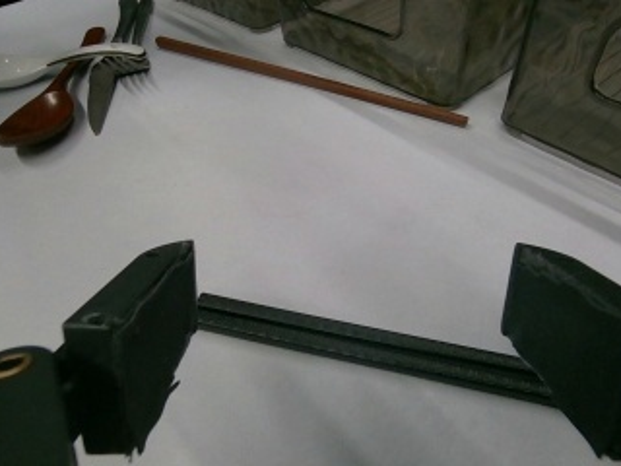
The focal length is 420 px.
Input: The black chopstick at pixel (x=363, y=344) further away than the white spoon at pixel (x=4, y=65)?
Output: nope
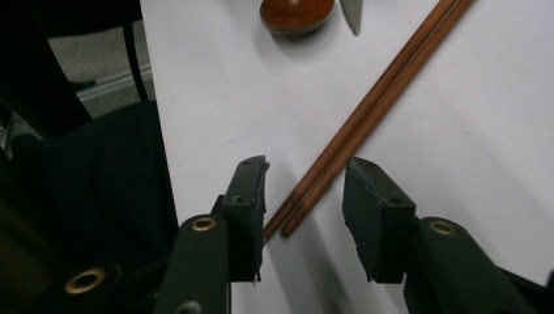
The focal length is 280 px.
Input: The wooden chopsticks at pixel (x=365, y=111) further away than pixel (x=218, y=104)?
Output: nope
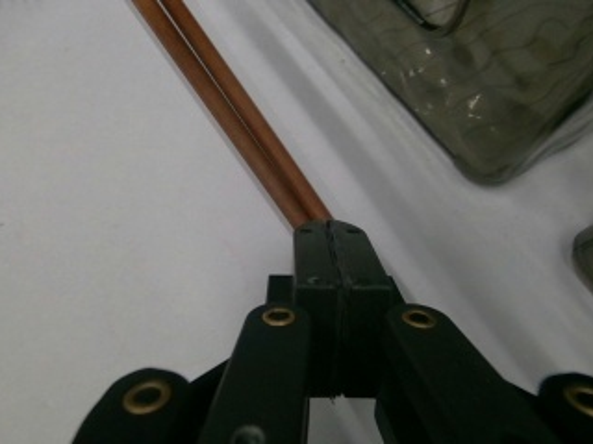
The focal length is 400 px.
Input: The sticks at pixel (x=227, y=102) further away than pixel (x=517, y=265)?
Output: yep
